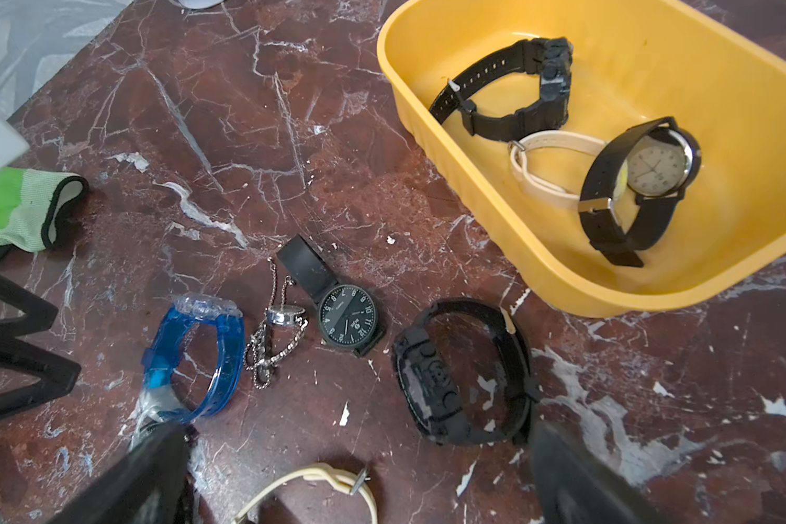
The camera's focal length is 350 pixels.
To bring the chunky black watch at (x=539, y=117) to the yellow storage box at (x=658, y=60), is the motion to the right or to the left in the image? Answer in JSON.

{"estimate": "right"}

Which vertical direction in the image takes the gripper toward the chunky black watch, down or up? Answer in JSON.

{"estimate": "up"}

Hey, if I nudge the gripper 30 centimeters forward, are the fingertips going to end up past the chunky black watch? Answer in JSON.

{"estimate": true}

